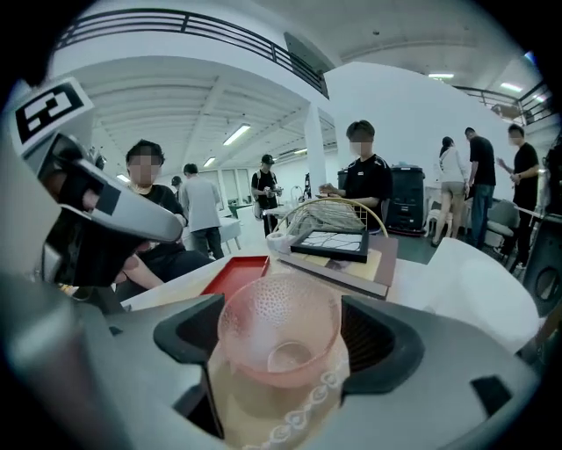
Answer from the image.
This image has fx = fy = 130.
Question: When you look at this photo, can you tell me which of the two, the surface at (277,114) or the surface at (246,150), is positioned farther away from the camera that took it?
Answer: surface at (246,150)

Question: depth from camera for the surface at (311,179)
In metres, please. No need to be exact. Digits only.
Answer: 2.2

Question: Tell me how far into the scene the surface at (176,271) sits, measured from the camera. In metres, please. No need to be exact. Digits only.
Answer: 0.5

